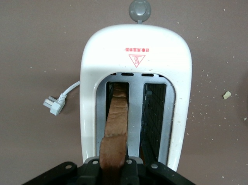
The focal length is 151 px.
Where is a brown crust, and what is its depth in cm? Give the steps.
Pixel: (115, 131)
Edges: (104, 133), (126, 134)
Apparent size = sqrt((126 - 104)^2 + (134 - 133)^2) = 22 px
Physical size: about 1.8 cm
Depth = focal length * physical size / apparent size = 151 * 1.8 / 22 = 12.4 cm
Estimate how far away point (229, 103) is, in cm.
34.4
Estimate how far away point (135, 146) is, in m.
0.187
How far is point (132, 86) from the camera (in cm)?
16.8
